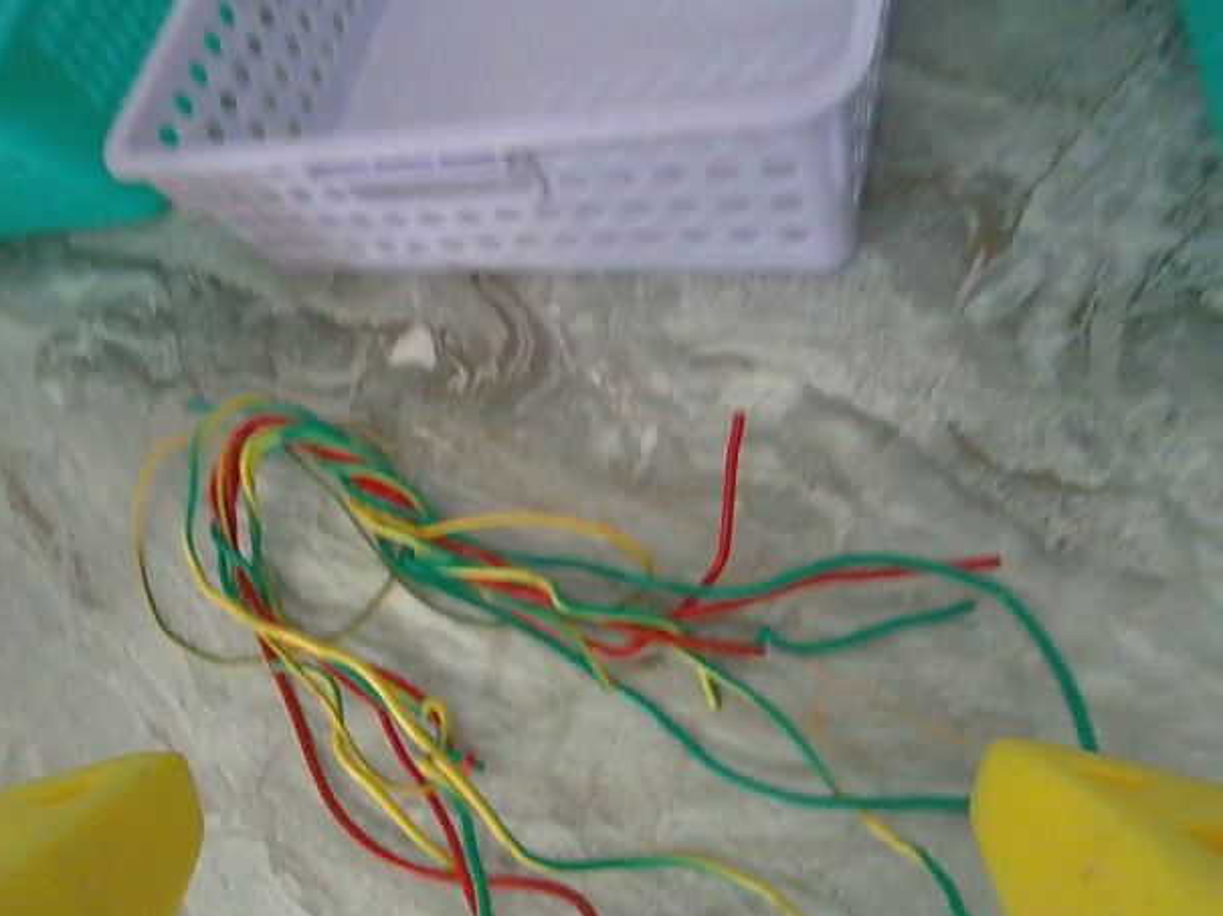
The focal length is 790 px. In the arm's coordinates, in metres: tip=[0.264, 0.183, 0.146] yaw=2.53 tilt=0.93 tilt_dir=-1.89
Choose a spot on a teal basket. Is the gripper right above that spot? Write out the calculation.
Teal basket: pixel (31, 75)
Where the gripper would land: (768, 818)
Offset right in the picture ≈ -0.232 m
Offset up in the picture ≈ 0.266 m
Picture right, in the arm's axes = (cos(yaw), sin(yaw)) = (cos(2.53), sin(2.53)) = (-0.819, 0.574)
Picture up, in the arm's axes = (-sin(yaw), cos(yaw)) = (-0.574, -0.819)
Move = offset right × picture right + offset up × picture up = -0.232 × (-0.819, 0.574) + 0.266 × (-0.574, -0.819) = (0.037, -0.351) m
Target = tip + move = (0.264, 0.183) + (0.037, -0.351) = (0.301, -0.168) m
Length of the move = √(0.037² + (-0.351)²) = 0.353 m
Lined up (within 0.02 m)? 0.353 ≥ 0.02, so no
